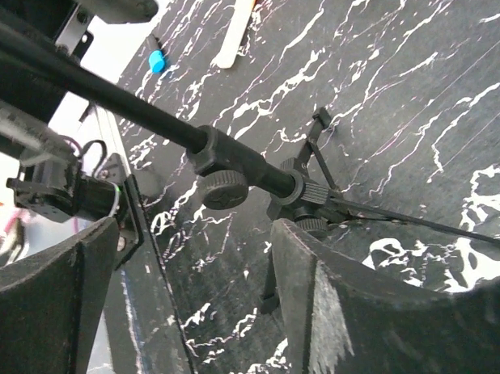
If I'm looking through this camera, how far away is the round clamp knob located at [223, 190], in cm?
Around 15 cm.

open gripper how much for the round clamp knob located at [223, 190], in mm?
That'd be about 21 mm.

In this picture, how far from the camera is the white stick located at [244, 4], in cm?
43 cm.

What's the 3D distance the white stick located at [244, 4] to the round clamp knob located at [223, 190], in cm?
The distance is about 36 cm.

